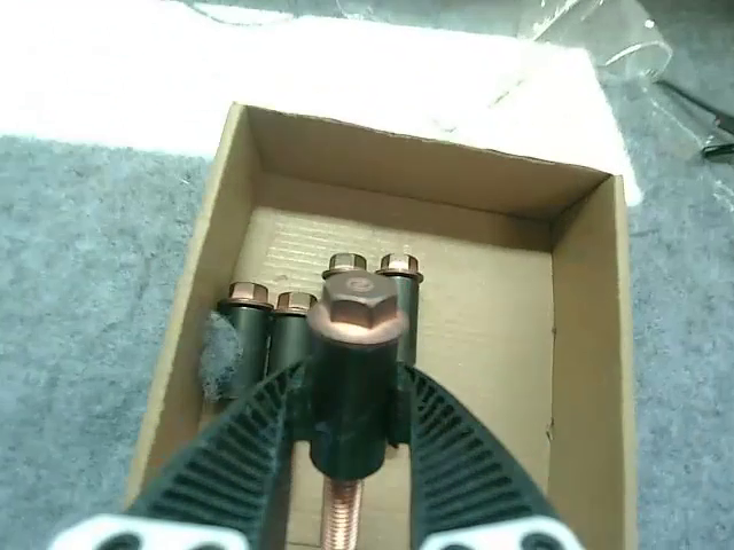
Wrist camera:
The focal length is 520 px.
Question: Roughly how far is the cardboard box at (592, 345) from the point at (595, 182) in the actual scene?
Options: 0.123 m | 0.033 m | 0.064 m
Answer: 0.064 m

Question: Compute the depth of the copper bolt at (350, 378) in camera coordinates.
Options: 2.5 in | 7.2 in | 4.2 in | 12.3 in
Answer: 4.2 in

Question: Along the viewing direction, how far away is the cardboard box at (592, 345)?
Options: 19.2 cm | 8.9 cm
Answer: 19.2 cm

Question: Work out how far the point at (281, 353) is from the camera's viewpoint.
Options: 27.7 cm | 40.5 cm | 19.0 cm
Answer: 19.0 cm

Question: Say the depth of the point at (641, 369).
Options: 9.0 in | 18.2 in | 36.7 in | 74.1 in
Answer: 9.0 in

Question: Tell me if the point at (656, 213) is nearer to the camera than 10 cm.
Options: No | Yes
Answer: No

